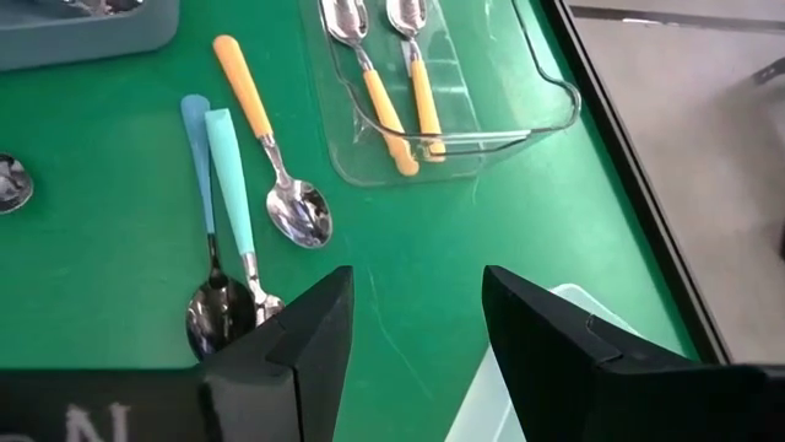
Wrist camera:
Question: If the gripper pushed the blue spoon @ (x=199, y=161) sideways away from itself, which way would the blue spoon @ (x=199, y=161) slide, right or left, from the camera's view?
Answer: left

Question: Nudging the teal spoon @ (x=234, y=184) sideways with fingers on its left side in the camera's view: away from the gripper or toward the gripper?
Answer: toward the gripper

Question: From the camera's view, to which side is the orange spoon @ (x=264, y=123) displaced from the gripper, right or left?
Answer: left

